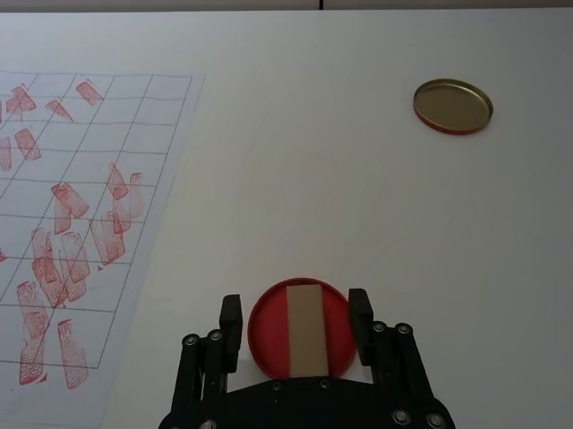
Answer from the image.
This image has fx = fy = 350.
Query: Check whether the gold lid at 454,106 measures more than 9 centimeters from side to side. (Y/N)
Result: N
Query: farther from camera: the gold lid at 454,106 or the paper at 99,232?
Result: The gold lid is deeper.
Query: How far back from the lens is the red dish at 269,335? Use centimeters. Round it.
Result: Somewhere near 20 centimeters.
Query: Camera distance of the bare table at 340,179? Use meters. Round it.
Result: Roughly 0.27 meters from the viewpoint.
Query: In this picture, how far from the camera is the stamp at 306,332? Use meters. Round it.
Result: It's about 0.19 meters away.
